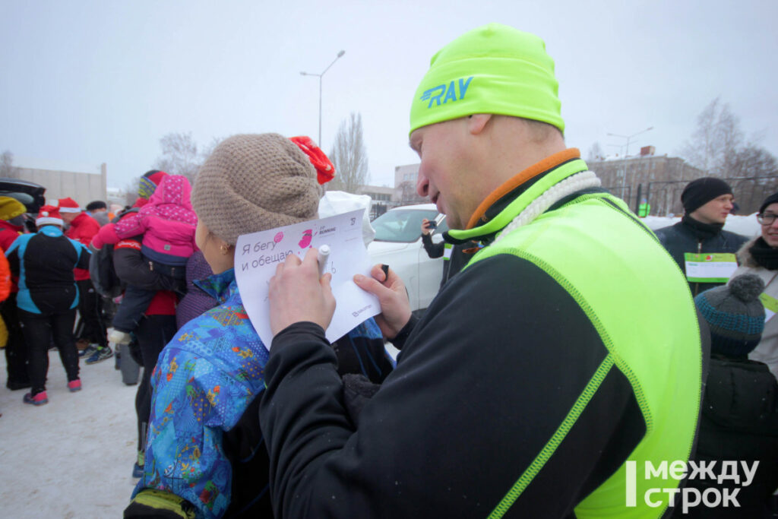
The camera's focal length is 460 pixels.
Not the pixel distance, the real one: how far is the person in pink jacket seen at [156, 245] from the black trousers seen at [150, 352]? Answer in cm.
54 centimeters

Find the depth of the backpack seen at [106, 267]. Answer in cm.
255 centimeters

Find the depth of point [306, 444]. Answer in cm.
80 centimeters

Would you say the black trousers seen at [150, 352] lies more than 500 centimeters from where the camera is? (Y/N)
N

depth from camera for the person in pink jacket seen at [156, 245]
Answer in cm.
223 centimeters

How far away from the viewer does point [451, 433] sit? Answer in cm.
72 centimeters

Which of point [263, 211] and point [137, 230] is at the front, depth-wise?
point [263, 211]

